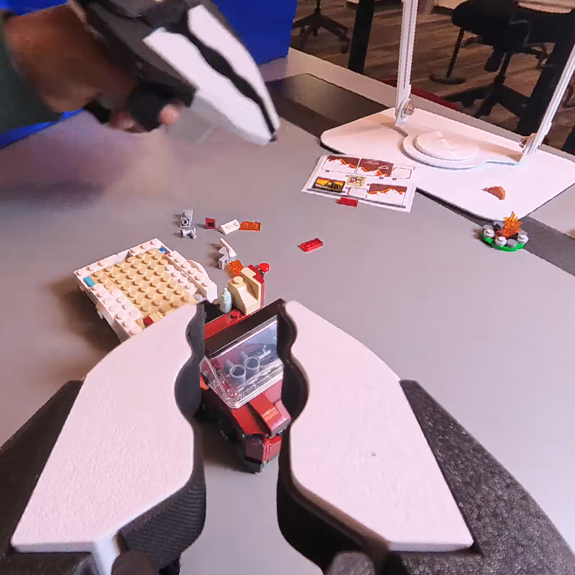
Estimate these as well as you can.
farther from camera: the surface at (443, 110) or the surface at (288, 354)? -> The surface at (443, 110).
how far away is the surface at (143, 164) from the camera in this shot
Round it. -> 43 cm.
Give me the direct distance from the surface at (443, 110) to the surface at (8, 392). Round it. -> 57 cm.
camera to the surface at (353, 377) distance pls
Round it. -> 10 cm.
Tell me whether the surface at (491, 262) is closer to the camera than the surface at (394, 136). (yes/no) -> Yes.
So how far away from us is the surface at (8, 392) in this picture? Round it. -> 22 cm.
